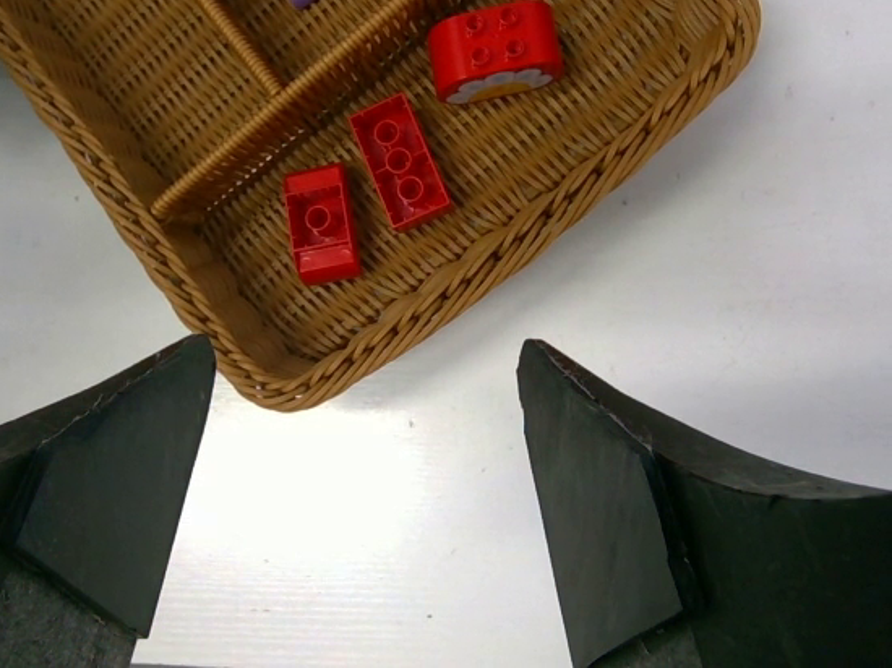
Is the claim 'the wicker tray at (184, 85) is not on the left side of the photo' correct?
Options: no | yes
no
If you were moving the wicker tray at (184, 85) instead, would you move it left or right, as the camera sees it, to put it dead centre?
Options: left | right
right
